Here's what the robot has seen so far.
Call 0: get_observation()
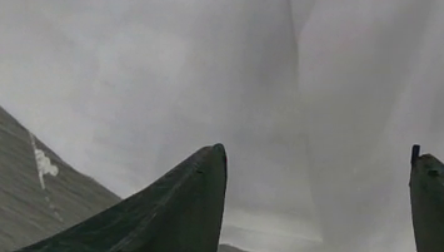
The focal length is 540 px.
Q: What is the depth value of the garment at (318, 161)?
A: 17.1 centimeters.
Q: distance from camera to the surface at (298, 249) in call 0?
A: 18.4 centimeters.
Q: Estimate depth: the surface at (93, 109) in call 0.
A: 19.8 centimeters.
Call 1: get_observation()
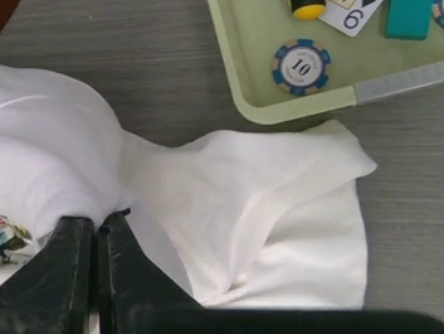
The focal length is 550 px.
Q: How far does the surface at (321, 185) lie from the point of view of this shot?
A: 31.4 centimeters.
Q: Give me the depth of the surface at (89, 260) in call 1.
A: 9.9 centimeters.
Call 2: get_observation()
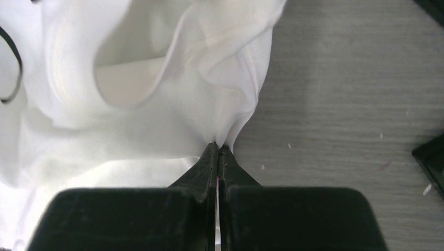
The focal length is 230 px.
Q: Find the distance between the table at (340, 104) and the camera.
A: 13.7 centimeters.
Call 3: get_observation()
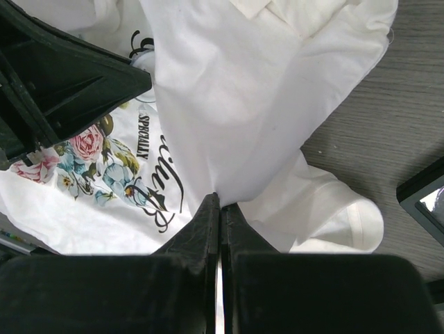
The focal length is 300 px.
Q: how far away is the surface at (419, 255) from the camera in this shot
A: 22.5 centimeters.
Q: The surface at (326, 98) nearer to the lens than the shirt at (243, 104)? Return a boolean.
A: True
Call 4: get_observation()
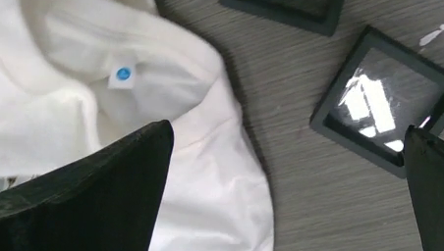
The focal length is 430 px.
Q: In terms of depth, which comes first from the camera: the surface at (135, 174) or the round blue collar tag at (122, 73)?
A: The surface at (135, 174).
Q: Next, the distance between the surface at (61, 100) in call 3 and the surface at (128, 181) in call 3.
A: 12.8 centimeters.
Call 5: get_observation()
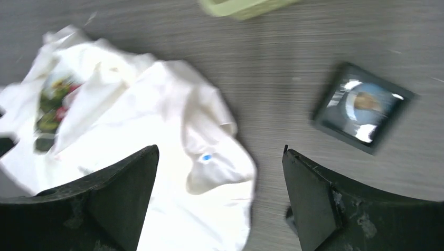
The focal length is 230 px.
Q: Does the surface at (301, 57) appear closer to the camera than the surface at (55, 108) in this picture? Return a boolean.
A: True
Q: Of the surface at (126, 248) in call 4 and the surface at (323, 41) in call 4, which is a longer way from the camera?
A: The surface at (323, 41) in call 4.
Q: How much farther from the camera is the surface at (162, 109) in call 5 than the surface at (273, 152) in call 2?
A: 10.2 centimeters.
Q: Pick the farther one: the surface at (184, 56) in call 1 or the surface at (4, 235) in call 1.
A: The surface at (184, 56) in call 1.
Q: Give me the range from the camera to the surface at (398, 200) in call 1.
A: 40.1 centimeters.
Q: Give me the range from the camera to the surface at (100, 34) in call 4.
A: 25.6 centimeters.
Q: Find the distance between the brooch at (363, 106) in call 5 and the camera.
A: 22.9 centimeters.
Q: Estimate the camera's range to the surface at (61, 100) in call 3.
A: 18.9 centimeters.
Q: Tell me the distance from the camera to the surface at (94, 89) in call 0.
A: 19.6 centimeters.
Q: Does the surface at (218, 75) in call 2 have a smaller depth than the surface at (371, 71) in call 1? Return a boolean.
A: True
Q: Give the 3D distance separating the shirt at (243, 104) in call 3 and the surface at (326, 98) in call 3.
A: 5.8 centimeters.
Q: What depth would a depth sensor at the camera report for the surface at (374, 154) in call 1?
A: 40.4 centimeters.
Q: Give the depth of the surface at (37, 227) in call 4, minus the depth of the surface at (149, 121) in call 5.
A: -16.9 centimeters.
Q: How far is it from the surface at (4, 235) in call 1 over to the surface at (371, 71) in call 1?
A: 27.8 centimeters.
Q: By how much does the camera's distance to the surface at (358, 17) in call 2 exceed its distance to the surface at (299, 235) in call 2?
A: 9.0 centimeters.
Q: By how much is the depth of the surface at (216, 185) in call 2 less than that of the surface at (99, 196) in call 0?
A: 11.9 centimeters.
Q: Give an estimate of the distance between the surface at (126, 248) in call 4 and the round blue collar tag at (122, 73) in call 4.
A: 17.6 centimeters.
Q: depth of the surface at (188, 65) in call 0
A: 18.1 centimeters.
